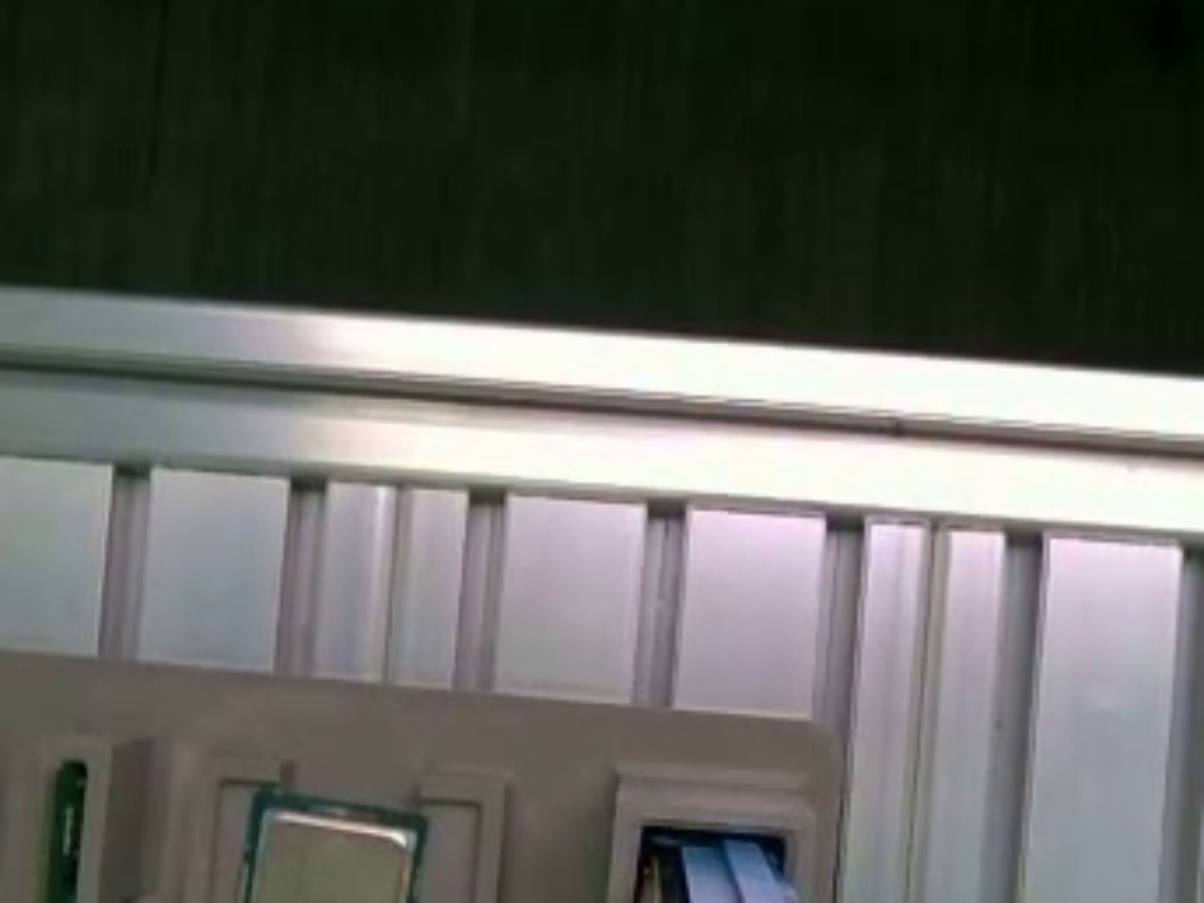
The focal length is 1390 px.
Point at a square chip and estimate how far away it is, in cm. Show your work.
Position in the image: (327, 897)
Opposite edges: (241, 876), (411, 901)
Size in pixels = √((411 - 241)² + (901 - 876)²) = 172 px
Real size ≈ 3.5 cm
Distance from the camera = focal length · real size / size in pixels = 1390 · 3.5 / 172 = 28.3 cm
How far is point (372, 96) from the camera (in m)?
1.142
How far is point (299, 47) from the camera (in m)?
1.143
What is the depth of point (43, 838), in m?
0.268
